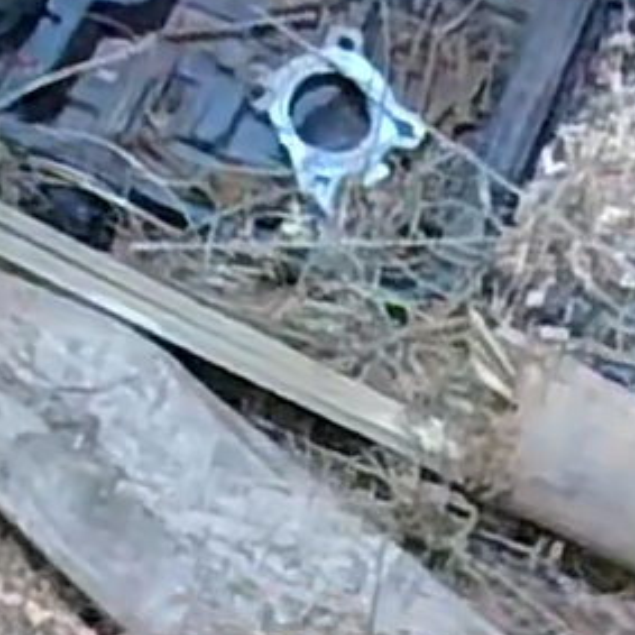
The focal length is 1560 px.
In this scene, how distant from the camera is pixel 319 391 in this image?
838 millimetres

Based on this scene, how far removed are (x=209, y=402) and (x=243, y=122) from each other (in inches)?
7.44

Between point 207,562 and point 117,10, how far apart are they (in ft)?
1.154

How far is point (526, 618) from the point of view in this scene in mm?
812

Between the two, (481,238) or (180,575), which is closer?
(180,575)

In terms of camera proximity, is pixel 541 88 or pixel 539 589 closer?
pixel 539 589

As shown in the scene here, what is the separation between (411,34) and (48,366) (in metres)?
0.309

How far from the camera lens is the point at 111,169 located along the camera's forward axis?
90.6 centimetres

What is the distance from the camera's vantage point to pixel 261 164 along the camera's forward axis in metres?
0.911

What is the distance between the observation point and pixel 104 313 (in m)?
0.847

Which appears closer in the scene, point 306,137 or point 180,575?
point 180,575

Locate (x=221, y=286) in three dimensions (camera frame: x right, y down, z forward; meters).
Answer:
(-0.054, -0.018, 0.884)

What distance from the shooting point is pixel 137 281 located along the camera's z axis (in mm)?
872

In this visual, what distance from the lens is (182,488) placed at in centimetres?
79.5

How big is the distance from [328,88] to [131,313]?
0.607 feet

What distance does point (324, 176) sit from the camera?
2.952 ft

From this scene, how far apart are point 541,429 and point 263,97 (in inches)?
11.01

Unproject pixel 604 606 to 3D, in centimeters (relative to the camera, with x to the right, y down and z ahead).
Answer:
(14.7, 14.6, 81.1)

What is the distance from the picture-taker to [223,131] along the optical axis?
92.7 cm

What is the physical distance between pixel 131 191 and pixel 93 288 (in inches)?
2.53

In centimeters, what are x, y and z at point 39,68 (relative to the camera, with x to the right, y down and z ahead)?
(-16.6, -14.9, 92.7)
